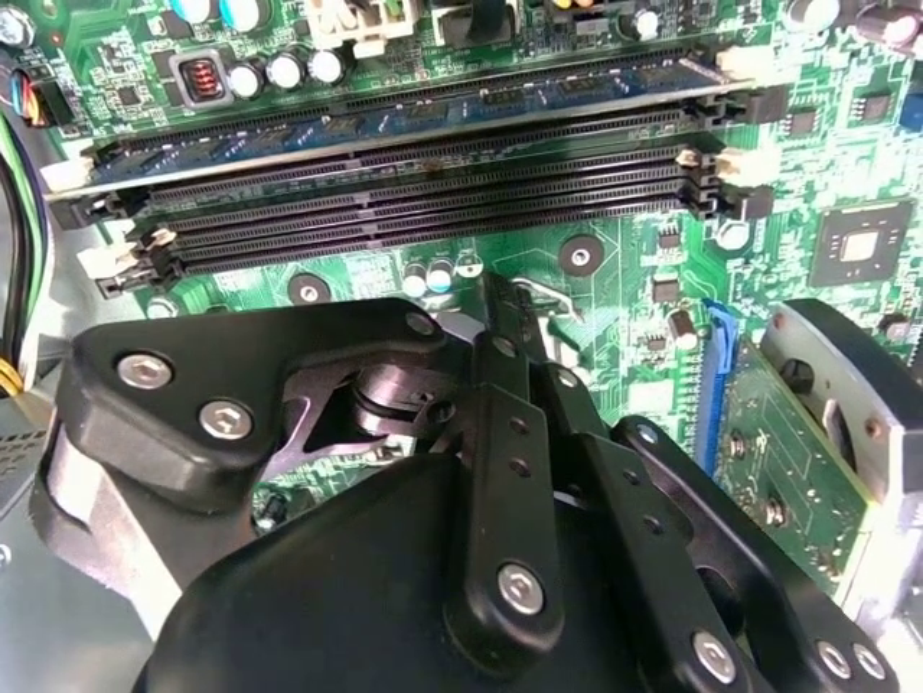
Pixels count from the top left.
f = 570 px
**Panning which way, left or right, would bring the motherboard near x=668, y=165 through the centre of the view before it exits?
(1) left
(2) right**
(2) right

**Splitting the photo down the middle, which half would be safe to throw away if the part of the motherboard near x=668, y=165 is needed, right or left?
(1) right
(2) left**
(2) left

